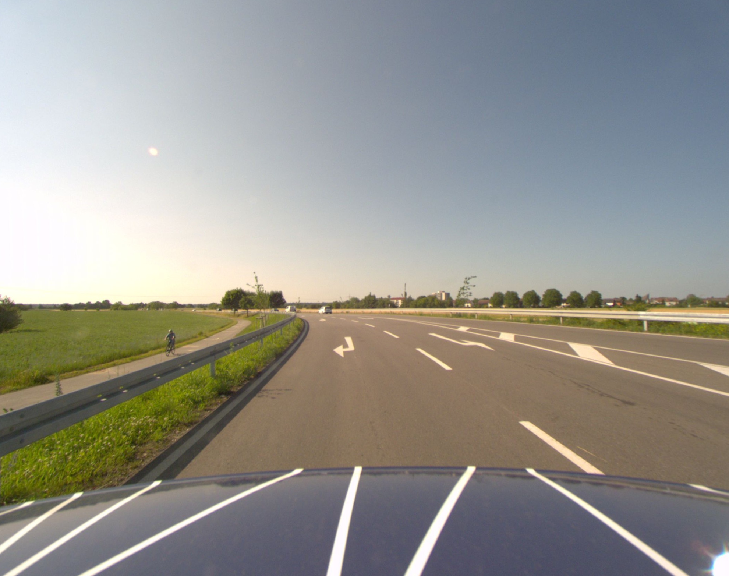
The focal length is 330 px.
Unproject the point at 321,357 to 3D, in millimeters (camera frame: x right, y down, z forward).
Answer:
(-1269, 2029, 9644)

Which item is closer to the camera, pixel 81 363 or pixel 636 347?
pixel 636 347

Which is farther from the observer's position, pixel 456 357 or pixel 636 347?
pixel 636 347

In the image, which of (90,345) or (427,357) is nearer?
(427,357)

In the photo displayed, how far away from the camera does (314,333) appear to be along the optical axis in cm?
1722

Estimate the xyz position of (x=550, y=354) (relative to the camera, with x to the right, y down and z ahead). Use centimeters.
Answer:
(503, 181, 910)

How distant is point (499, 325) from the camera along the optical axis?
18.5 m

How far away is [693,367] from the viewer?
7.23 metres

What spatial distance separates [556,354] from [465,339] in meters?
4.02

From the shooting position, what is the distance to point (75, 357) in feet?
57.6

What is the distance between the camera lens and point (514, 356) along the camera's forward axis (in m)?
9.01

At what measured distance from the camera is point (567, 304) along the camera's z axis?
36004 millimetres

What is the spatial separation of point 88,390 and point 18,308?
175 ft

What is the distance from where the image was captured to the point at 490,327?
1750 cm

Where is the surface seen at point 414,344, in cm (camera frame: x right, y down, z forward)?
(176, 199, 1182)

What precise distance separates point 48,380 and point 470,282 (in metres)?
32.7

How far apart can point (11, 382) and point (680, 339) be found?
2442 cm

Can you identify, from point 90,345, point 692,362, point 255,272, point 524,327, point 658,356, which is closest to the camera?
point 692,362

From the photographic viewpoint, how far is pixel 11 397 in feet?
37.0

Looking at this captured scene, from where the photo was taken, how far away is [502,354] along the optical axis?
9173mm

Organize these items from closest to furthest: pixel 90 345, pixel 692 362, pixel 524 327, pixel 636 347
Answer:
pixel 692 362 → pixel 636 347 → pixel 524 327 → pixel 90 345

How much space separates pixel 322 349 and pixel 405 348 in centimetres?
281

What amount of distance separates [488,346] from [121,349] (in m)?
23.5
